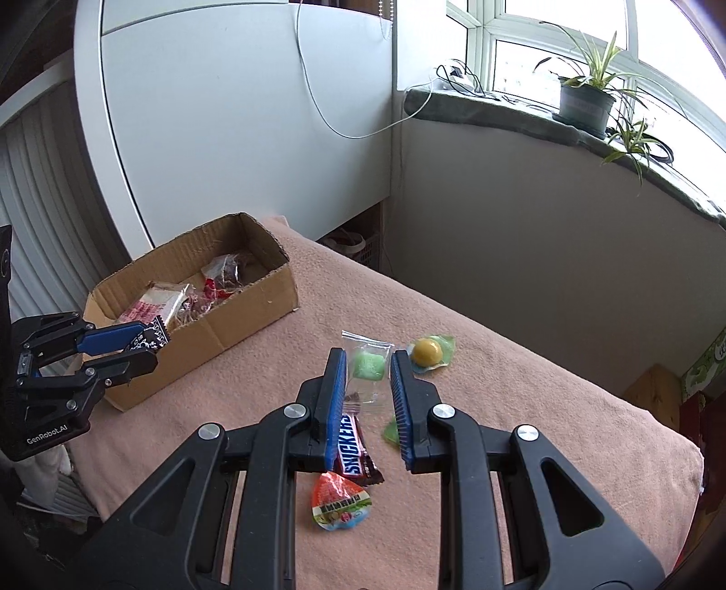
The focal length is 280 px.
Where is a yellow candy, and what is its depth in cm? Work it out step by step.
Position in the image: (427, 353)
Endpoints: (426, 338), (426, 367)
Size in pixels = 367 - 338 = 29 px
Physical size ~ 2.7 cm
Distance from the camera = focal length * physical size / size in pixels = 280 * 2.7 / 29 = 26.1 cm
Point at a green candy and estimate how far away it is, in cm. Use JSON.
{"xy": [369, 365], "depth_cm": 12.1}
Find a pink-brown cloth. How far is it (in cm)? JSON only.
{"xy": [235, 398], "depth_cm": 22.4}
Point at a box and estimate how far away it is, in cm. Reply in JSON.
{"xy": [263, 302], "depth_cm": 26.3}
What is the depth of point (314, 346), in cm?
26.8
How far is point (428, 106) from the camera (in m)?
0.559
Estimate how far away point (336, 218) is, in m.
0.664
